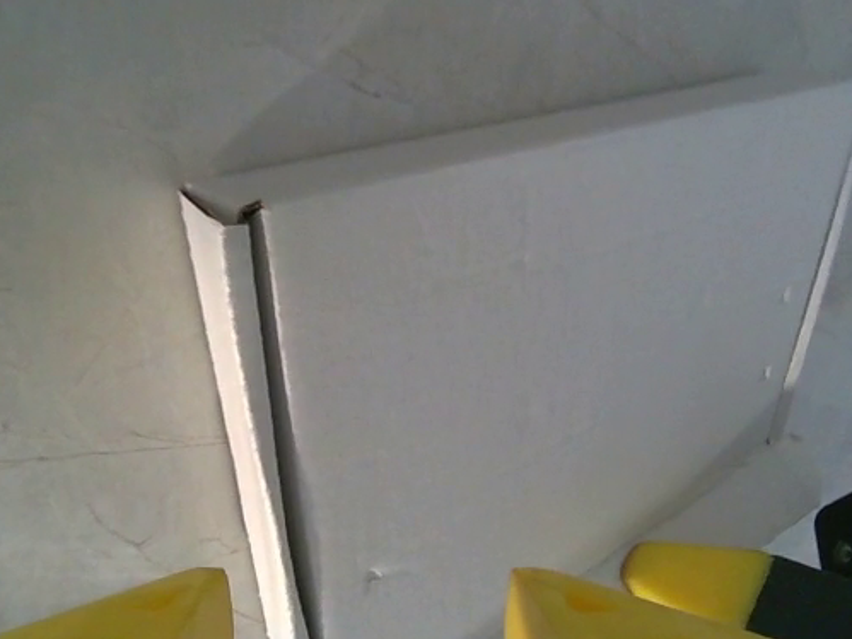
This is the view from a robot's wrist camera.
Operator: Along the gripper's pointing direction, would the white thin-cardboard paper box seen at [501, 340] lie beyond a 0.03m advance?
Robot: yes
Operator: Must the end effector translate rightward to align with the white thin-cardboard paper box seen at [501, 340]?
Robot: yes
